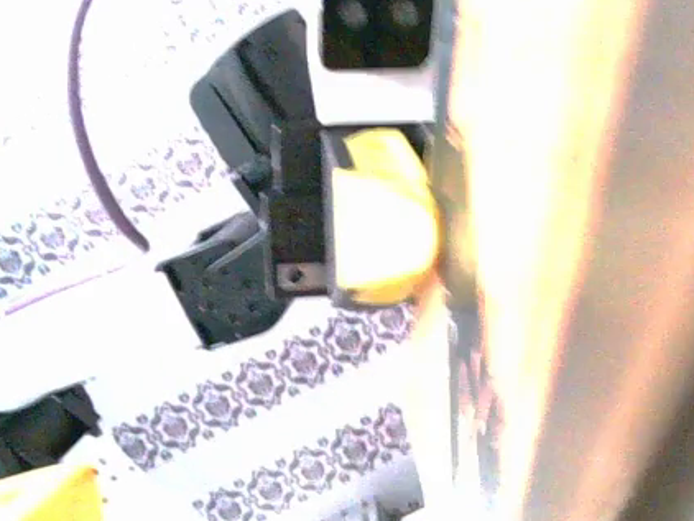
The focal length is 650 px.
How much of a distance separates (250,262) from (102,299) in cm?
10.6

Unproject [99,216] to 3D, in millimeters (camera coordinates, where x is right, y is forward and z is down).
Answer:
(-290, 757, -52)

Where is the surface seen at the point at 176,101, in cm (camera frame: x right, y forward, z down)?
(-19.2, 72.8, -18.0)

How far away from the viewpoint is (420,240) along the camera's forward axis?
0.163 metres

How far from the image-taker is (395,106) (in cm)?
23.8

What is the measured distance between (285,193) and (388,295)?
0.070m

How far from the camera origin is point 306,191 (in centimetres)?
23.3

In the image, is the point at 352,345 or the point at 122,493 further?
the point at 352,345

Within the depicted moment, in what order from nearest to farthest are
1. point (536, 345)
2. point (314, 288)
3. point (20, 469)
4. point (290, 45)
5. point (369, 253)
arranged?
1. point (536, 345)
2. point (369, 253)
3. point (314, 288)
4. point (290, 45)
5. point (20, 469)

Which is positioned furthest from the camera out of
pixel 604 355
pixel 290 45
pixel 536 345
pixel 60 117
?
pixel 60 117

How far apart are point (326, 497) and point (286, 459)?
7.2cm

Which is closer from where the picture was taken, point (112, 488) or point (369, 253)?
point (369, 253)

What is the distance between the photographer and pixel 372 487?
814 millimetres

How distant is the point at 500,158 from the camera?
0.117 metres

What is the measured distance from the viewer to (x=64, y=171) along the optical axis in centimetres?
74.3

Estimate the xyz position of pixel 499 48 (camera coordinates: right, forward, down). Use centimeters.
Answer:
(2.7, 11.2, -3.7)

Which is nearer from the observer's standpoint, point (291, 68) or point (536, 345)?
point (536, 345)

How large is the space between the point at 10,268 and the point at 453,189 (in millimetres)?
753

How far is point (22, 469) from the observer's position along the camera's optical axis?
0.433m

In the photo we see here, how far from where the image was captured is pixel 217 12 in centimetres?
70.4

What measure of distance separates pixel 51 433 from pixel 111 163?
0.377 m

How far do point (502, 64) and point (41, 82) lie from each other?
72.8 centimetres

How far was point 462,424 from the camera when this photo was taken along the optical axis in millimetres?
148
